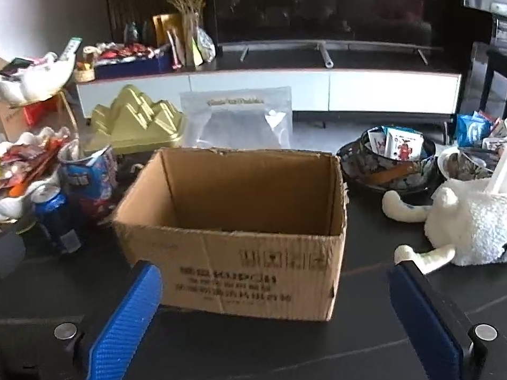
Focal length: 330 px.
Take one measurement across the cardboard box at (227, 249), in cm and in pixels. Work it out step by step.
Actual size ~ 20.7 cm
Edges: (223, 313), (235, 151)
Apparent size = sqrt((235 - 223)**2 + (313 - 151)**2) = 162 px
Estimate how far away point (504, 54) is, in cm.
154.4
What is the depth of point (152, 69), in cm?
144.3
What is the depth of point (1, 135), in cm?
175.9
